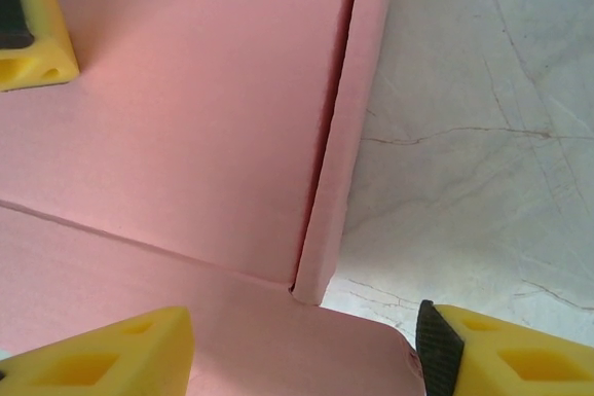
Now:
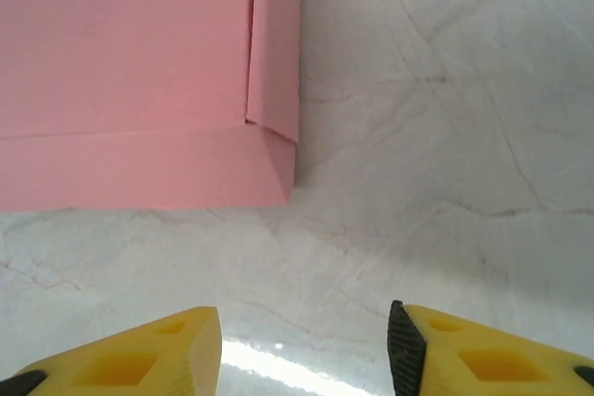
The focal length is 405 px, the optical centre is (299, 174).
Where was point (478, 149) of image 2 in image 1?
[579, 229]
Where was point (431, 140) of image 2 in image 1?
[519, 209]
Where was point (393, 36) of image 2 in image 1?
[486, 67]
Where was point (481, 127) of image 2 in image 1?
[588, 202]
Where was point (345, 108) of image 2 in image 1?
[413, 155]
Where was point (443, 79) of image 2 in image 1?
[547, 135]
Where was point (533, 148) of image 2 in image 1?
out of view
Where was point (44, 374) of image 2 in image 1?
on the gripper
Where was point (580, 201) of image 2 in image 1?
out of view
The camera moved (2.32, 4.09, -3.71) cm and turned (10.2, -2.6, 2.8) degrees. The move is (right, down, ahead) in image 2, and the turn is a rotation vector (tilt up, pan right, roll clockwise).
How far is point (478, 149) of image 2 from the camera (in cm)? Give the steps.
Same point in image 1: (579, 229)
Lens distortion: small
Without the rotation = (579, 229) rotated by (-10.2, 2.6, -2.8) degrees = (623, 293)
Disparity in x = 623 - 478 = 145 px
Pixels from centre = 623 - 299 = 324 px
Depth = (focal length · move right - pixels from centre · move ahead) / disparity = (405 · 2.32 - 324 · (-3.71)) / 145 = (939.6 - (-1202.04)) / 145 = 2141.64 / 145 = 14.8 cm
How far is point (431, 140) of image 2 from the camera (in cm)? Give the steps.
Same point in image 1: (519, 209)
Lens distortion: small
Without the rotation = (519, 209) rotated by (-10.2, 2.6, -2.8) degrees = (554, 273)
Disparity in y = 273 - 140 = 133 px
Pixels from centre = 273 - 174 = 99 px
Depth = (focal length · move down - pixels from centre · move ahead) / disparity = (405 · 4.09 - 99 · (-3.71)) / 133 = (1656.45 - (-367.29)) / 133 = 2023.74 / 133 = 15.2 cm
